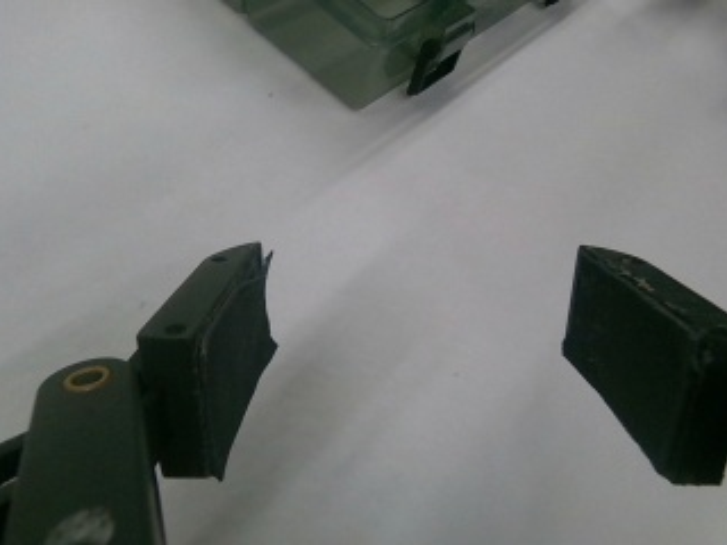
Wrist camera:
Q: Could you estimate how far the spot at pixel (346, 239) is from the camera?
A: about 16.4 cm
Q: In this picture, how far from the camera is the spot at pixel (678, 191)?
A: about 21.4 cm
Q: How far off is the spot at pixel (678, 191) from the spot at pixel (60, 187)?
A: about 23.9 cm
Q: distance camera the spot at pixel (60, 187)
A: about 14.9 cm
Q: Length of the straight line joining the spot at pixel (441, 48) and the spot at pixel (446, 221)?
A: about 6.2 cm
